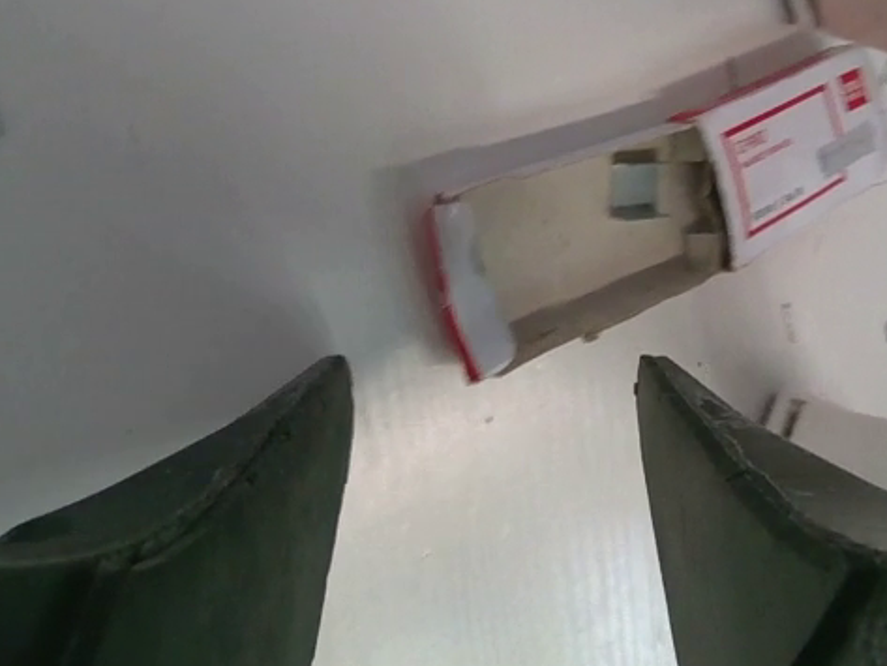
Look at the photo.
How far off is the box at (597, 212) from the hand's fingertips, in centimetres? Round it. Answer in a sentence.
Distance from the claw tips to the box is estimated at 5 centimeters.
